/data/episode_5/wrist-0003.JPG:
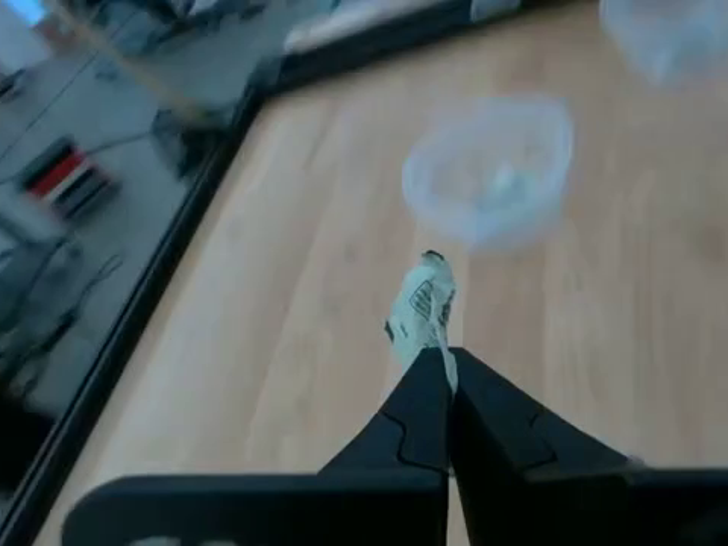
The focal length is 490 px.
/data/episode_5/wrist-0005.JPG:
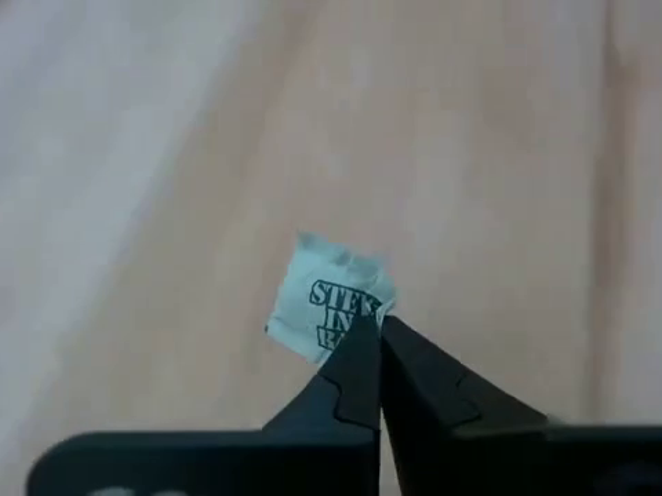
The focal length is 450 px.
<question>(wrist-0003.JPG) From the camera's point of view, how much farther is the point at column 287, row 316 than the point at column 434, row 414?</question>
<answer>Roughly 11.7 inches farther from the camera.</answer>
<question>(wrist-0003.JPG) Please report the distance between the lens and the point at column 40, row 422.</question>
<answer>Around 59.5 inches.</answer>
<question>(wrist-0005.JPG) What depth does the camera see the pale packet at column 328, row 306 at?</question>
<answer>Close to 4.4 inches.</answer>
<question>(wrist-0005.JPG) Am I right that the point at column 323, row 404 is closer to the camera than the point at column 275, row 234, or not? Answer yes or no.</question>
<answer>Yes.</answer>
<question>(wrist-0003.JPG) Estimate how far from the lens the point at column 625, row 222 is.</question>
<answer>Roughly 10.9 inches from the viewpoint.</answer>
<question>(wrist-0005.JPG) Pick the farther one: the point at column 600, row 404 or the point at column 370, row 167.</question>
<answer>I'd go with the point at column 370, row 167.</answer>
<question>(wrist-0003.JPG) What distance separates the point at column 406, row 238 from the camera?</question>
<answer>Looks like 14.1 inches.</answer>
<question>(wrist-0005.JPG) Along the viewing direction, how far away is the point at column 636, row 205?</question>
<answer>Maybe 5.7 inches.</answer>
